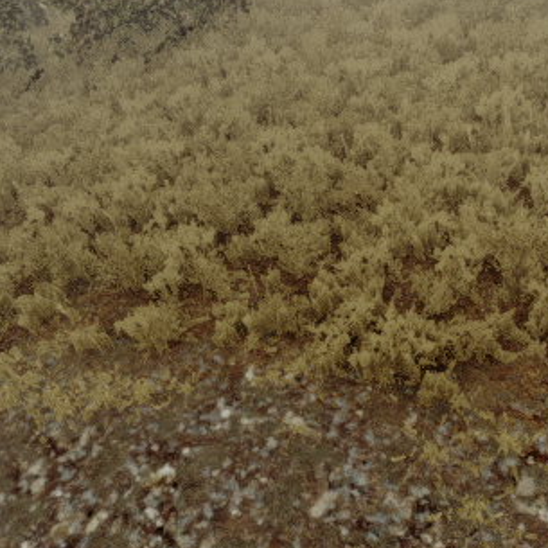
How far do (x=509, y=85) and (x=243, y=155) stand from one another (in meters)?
3.37

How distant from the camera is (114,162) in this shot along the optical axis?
7762mm

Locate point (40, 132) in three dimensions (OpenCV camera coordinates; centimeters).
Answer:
(-417, -250, 1027)

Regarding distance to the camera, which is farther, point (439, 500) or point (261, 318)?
point (261, 318)

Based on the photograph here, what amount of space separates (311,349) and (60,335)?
2836 millimetres

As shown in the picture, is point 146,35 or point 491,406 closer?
point 491,406

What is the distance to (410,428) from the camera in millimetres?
4808

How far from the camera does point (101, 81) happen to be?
35.9 ft

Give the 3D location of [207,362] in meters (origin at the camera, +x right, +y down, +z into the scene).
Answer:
(-0.68, 0.90, 5.77)

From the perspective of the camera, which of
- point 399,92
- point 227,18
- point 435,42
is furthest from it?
point 227,18

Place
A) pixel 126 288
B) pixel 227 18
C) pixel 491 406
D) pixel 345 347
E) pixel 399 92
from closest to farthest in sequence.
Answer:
pixel 491 406 → pixel 345 347 → pixel 126 288 → pixel 399 92 → pixel 227 18

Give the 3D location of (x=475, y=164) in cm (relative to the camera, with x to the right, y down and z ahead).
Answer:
(231, -124, 679)

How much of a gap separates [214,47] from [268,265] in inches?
230

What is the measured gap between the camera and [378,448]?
477cm

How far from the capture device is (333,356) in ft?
17.7

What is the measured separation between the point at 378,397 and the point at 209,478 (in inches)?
64.9

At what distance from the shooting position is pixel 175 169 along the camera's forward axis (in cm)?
823

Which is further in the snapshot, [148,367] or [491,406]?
[148,367]

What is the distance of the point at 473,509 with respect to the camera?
4278mm

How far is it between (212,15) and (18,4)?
5.28 meters

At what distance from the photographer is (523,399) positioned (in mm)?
4888

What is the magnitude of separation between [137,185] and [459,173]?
13.5 ft

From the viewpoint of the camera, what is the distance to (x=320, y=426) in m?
5.01
